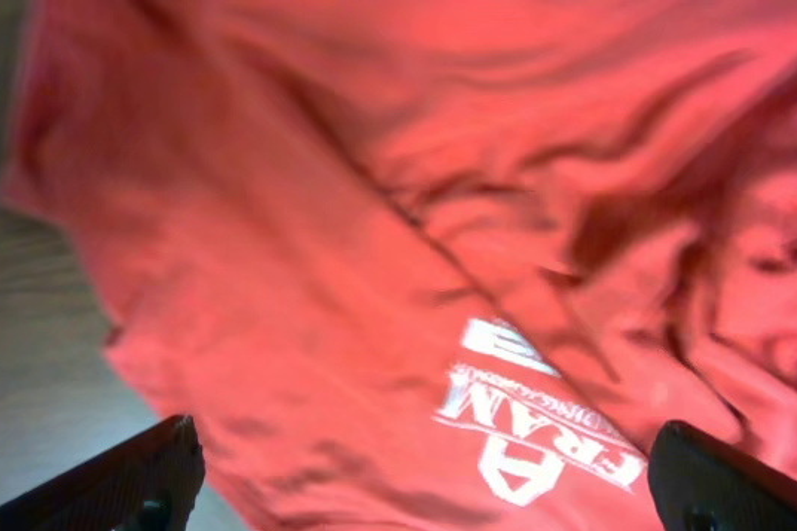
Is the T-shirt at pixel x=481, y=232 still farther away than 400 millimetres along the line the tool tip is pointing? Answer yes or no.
no
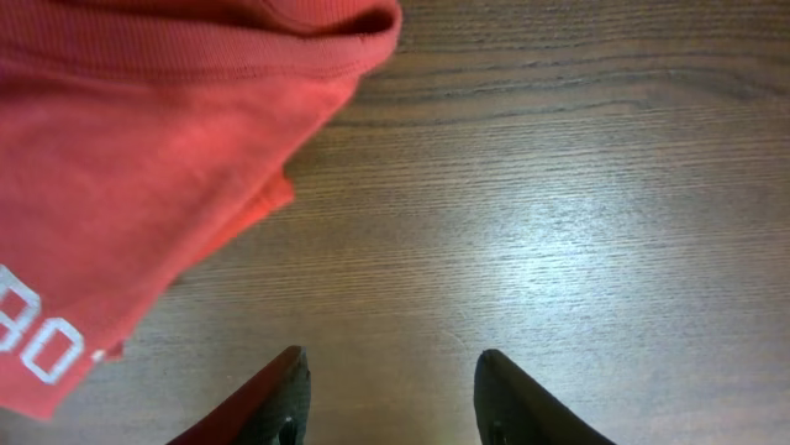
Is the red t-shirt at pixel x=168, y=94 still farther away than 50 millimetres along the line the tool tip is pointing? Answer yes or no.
yes
